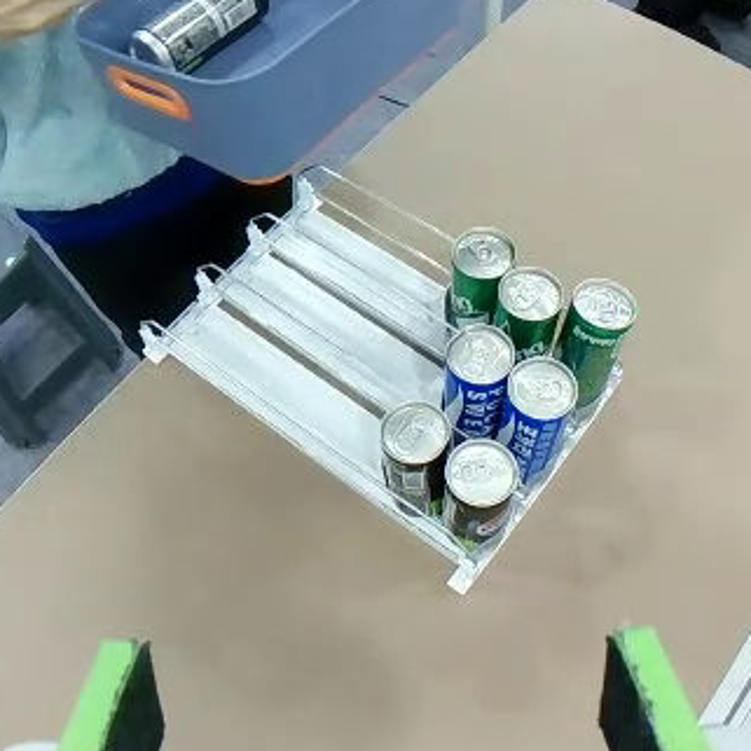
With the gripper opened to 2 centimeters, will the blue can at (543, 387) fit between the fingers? No.
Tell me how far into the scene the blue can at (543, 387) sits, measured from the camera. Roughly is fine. 60 centimeters.
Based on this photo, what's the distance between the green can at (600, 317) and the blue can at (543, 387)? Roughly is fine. 8 centimeters.
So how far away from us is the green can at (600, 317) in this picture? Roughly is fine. 62 centimeters.
